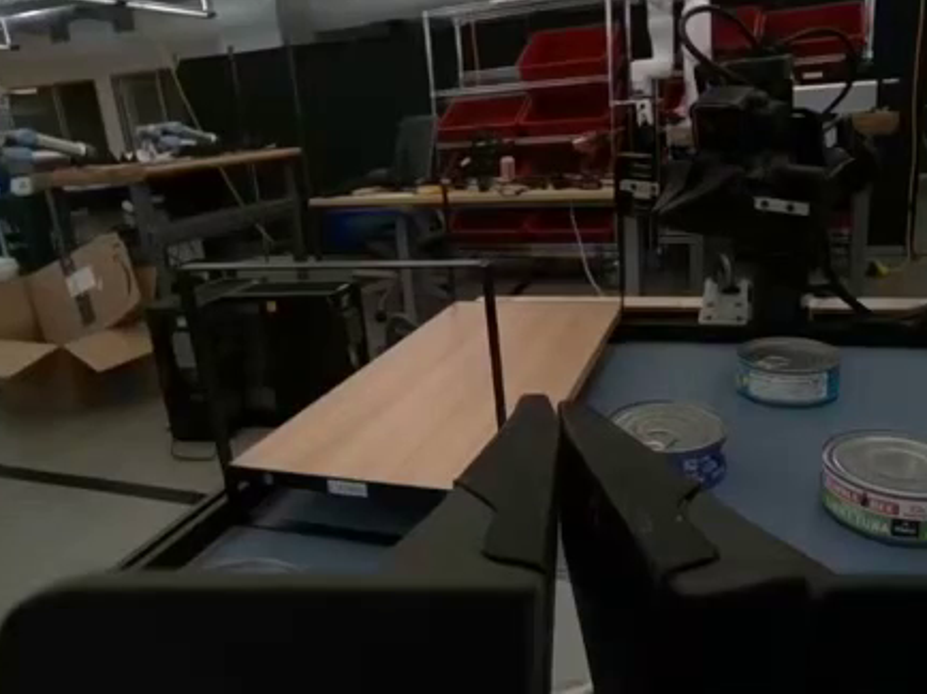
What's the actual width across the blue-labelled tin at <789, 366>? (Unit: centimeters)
It's about 7.6 cm across.
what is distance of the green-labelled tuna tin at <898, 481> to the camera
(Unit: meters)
Approximately 0.390 m.
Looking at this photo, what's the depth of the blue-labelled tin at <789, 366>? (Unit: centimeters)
57.0 cm.
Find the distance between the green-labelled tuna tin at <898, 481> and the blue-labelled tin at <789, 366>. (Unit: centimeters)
~18.8 cm
